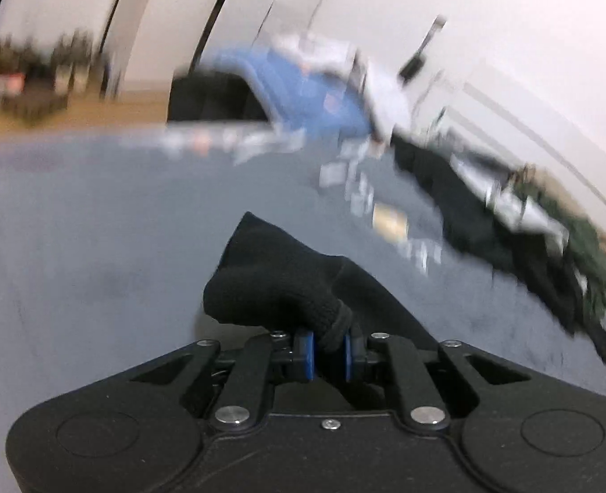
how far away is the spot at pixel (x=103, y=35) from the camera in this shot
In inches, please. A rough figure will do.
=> about 49 in
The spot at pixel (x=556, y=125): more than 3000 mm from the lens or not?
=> no
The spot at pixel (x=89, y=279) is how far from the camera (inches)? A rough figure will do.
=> about 8 in
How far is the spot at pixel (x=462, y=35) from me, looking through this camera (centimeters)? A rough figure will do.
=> about 134 cm
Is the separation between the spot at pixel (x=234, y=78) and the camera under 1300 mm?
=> yes
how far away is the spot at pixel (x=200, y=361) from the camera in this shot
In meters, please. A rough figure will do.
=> about 0.09 m
